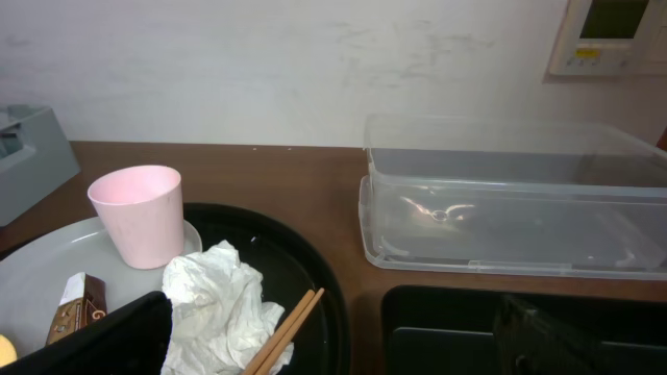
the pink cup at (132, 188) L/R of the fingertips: left
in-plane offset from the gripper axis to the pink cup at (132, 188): left: 8in, down: 3in
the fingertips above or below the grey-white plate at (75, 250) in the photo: below
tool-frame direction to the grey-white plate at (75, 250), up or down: down
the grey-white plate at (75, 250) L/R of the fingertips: left
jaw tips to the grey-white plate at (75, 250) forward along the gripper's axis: 9in
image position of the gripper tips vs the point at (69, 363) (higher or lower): higher
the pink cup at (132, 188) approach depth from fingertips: 9in
